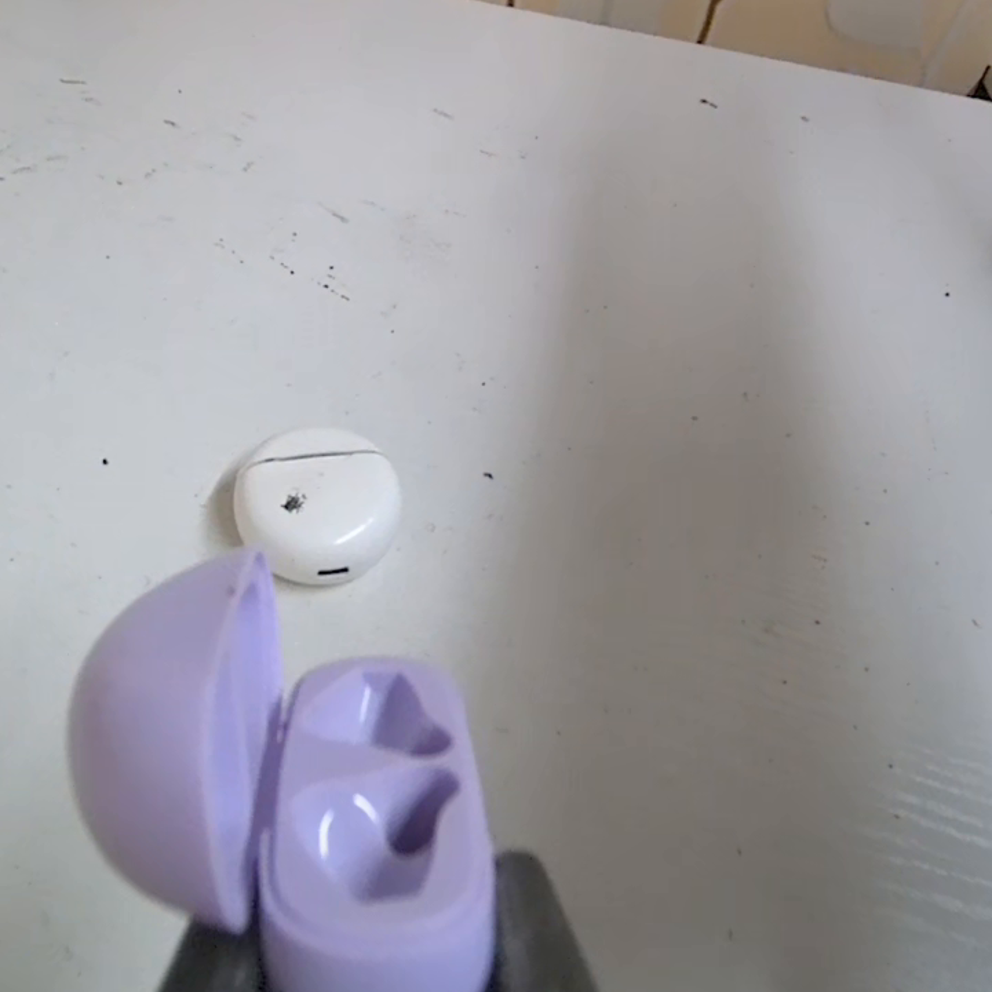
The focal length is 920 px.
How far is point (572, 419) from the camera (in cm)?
32.6
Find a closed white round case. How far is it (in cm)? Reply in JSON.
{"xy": [316, 504], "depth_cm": 26.0}
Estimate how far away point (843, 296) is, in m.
0.40
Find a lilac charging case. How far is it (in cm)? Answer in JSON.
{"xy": [371, 843], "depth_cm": 8.0}
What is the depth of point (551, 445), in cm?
31.6
